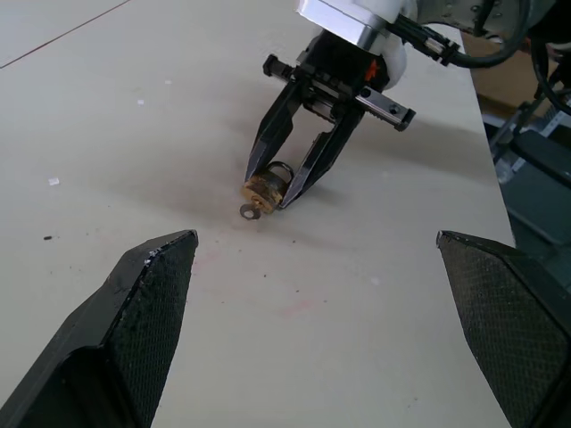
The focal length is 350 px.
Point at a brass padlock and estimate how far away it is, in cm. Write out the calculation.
Pixel: (264, 189)
Edge pixels: (251, 177), (278, 204)
Apparent size = sqrt((278 - 251)**2 + (204 - 177)**2) = 38 px
Real size ~ 2.4 cm
Depth = focal length * real size / apparent size = 350 * 2.4 / 38 = 22.1 cm
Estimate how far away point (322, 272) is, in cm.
19.0
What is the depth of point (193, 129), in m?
0.242
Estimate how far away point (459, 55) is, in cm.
18.3
